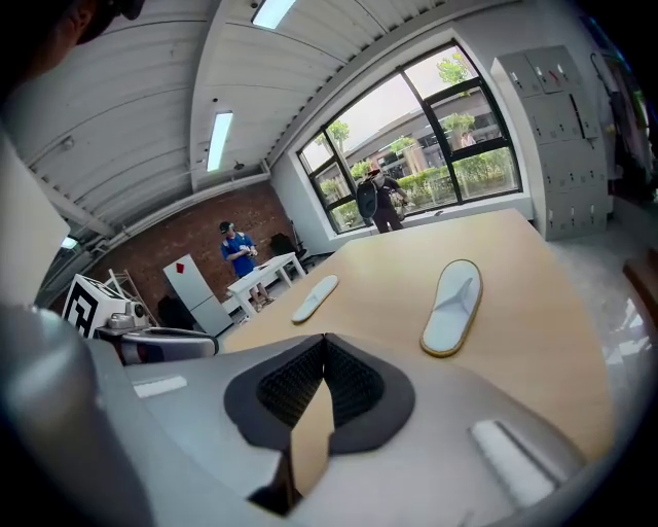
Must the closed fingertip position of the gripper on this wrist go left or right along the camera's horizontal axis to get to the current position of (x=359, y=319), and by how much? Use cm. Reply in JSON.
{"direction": "right", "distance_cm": 8.3}

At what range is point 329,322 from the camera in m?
0.396

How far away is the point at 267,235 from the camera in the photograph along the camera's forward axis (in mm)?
3472

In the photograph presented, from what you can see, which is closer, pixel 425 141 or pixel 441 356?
pixel 441 356

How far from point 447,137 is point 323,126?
1992 millimetres

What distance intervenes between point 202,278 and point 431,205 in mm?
3681

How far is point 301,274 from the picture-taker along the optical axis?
1806mm

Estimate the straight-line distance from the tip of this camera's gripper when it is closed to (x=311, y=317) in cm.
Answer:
37.5

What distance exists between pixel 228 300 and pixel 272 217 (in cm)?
209.8

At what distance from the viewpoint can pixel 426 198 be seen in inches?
77.55

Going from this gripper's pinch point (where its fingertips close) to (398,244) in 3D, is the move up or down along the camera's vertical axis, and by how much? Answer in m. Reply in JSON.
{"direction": "up", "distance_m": 0.115}

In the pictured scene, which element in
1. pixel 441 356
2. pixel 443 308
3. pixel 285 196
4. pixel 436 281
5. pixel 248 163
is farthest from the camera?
pixel 285 196

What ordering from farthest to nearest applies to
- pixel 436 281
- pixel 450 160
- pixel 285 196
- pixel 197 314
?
pixel 285 196 → pixel 197 314 → pixel 450 160 → pixel 436 281

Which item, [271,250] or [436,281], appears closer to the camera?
[436,281]

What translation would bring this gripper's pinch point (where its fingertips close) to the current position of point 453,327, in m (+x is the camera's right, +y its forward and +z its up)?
(0.215, 0.097, -0.062)

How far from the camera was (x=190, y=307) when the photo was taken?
188.9cm

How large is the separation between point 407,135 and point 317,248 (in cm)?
290.8

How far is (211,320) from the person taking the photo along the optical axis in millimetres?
2074

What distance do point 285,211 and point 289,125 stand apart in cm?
201.3

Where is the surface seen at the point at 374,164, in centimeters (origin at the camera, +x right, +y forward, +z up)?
(74.4, 219.8, 150.3)

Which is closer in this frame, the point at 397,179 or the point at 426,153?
the point at 426,153

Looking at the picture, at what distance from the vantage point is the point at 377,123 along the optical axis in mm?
1793

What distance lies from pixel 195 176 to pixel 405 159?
3.236 meters

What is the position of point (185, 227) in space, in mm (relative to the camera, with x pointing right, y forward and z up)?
(-2675, 2288, 576)

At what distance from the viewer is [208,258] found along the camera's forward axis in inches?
101.07

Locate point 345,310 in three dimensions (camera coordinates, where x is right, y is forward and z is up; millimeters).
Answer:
(50, 415, -143)

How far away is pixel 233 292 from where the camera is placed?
1390 mm
